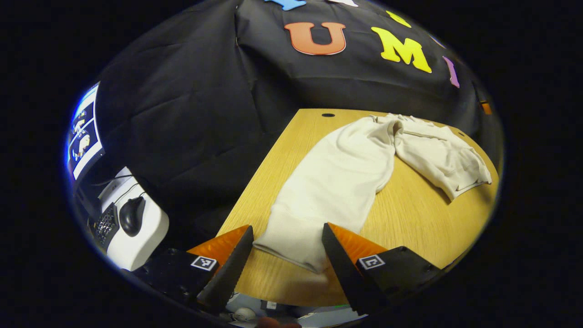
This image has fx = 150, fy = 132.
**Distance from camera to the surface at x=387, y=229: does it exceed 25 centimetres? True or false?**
false

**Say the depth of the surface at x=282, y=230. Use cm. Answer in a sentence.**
The estimated depth of the surface at x=282, y=230 from the camera is 13.0 centimetres.

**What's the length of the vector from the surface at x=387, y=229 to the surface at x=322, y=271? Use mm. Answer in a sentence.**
A string stretched from the surface at x=387, y=229 to the surface at x=322, y=271 would measure 88 millimetres.

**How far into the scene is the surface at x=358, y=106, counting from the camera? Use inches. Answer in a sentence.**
The distance from the camera to the surface at x=358, y=106 is 23.0 inches.

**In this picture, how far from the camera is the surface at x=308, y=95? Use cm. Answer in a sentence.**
Along the camera's viewing axis, the surface at x=308, y=95 is 60.8 centimetres out.

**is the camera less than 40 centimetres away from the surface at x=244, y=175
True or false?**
false

